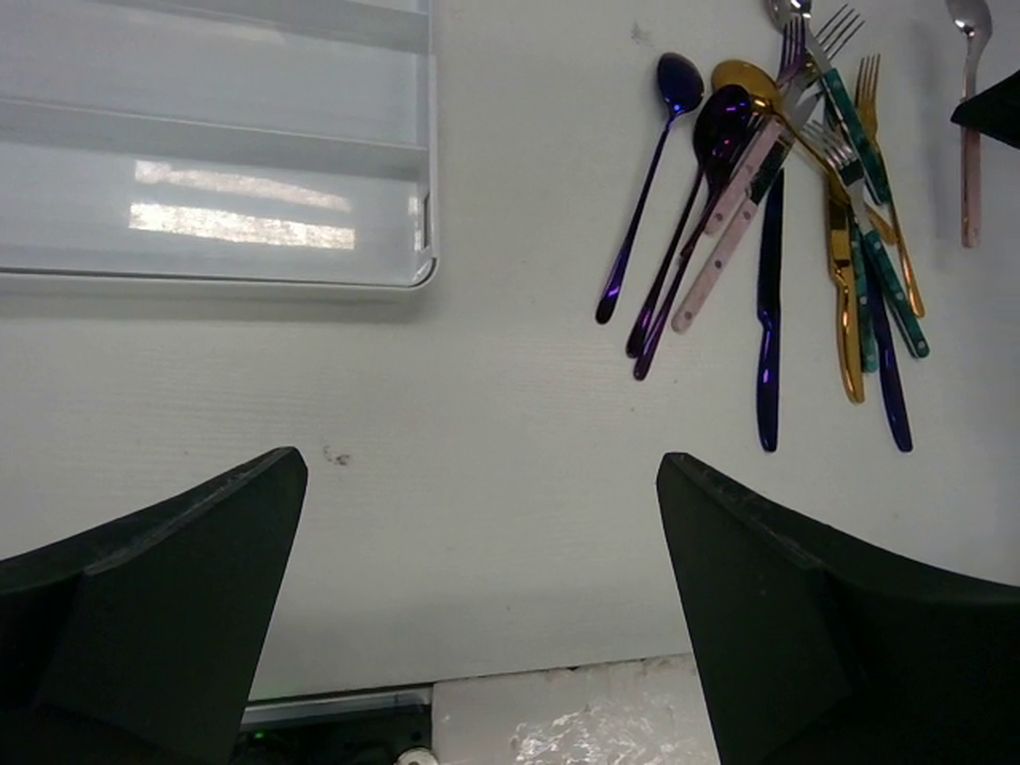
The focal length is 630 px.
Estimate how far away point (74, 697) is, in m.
0.071
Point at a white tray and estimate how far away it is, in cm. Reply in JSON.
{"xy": [188, 139], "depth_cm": 34.0}
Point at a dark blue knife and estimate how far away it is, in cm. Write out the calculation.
Pixel: (770, 266)
Edge pixels: (766, 450), (772, 187)
Size in the image = √((772 − 766)² + (450 − 187)²) = 263 px
Physical size ≈ 19.7 cm
Distance = focal length × physical size ÷ size in the image = 630 × 19.7 ÷ 263 = 47.2 cm
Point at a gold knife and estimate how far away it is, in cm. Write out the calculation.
Pixel: (840, 263)
Edge pixels: (834, 178), (852, 402)
Size in the image = √((852 − 834)² + (402 − 178)²) = 225 px
Physical size ≈ 17.4 cm
Distance = focal length × physical size ÷ size in the image = 630 × 17.4 ÷ 225 = 48.7 cm
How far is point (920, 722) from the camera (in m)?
0.060
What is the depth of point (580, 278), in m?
0.416
